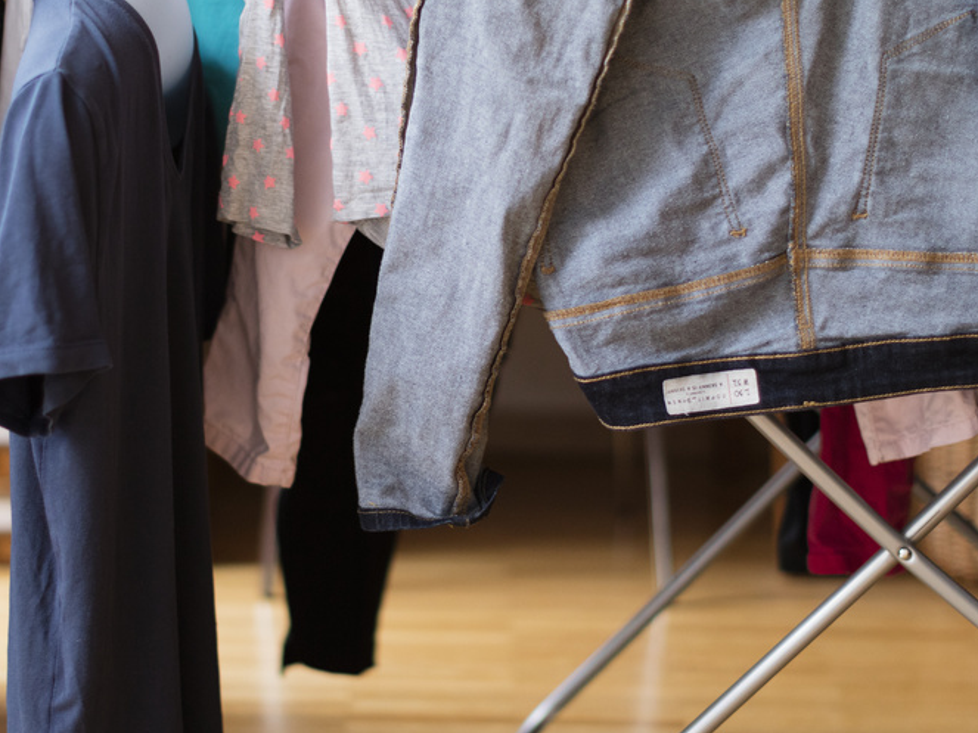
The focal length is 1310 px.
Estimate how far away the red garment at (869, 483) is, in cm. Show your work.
Edges: (853, 405), (831, 575)
True size ≈ 19.9 cm
Size in the image = sqrt((853 - 831)^2 + (575 - 405)^2) = 171 px
Depth = focal length * true size / size in the image = 1310 * 19.9 / 171 = 152.5 cm
